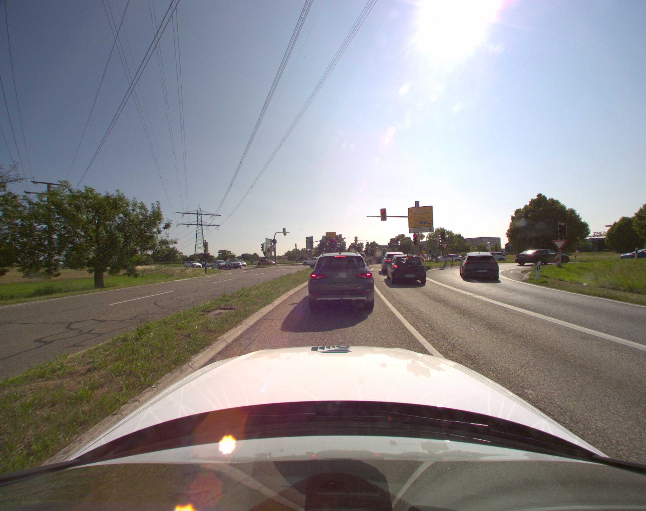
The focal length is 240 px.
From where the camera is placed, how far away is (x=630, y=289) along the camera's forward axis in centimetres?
901

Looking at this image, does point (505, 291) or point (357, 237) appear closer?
point (505, 291)

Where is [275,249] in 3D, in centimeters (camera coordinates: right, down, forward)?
(-850, -67, 3927)

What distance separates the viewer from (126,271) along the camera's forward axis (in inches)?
690

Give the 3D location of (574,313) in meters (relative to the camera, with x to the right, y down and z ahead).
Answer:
(5.98, 1.43, 5.87)

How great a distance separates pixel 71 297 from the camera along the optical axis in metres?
9.57

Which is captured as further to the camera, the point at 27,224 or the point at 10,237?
the point at 27,224

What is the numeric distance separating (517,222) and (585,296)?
132ft

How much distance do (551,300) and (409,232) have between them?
64.1 feet

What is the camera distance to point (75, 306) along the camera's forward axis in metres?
7.68

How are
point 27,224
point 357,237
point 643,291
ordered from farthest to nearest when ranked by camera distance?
point 357,237 > point 27,224 > point 643,291

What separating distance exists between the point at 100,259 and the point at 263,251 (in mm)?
21035

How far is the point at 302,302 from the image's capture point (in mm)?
7803

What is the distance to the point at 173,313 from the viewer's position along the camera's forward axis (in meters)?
6.52

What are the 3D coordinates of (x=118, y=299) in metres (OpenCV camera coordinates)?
(-7.71, 1.65, 8.92)

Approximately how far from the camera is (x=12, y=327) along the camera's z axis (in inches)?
211

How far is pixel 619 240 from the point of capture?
68878 mm

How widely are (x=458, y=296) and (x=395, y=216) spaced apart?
19456mm

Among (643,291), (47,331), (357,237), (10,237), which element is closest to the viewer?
(47,331)

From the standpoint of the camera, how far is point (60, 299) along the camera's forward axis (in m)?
9.16

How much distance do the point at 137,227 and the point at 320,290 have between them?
15650 mm

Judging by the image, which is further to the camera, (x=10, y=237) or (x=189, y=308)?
(x=10, y=237)

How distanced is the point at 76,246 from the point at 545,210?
53.2m
